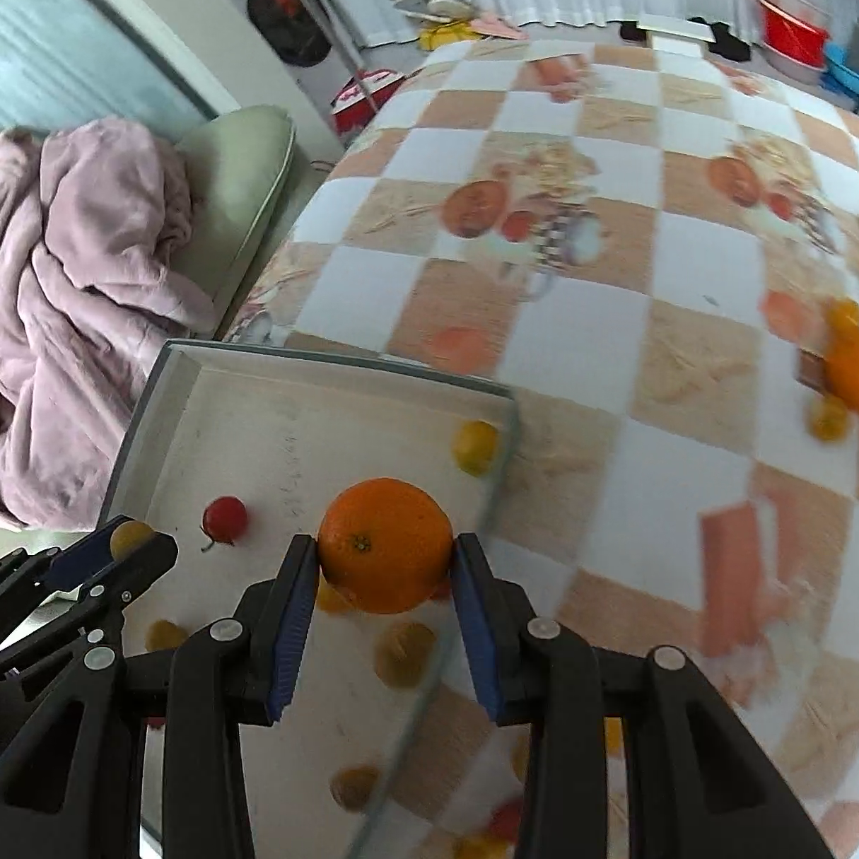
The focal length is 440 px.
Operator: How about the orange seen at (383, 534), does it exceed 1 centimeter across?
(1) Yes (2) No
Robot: (1) Yes
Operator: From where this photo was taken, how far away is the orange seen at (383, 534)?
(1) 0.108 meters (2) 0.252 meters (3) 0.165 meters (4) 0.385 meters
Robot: (1) 0.108 meters
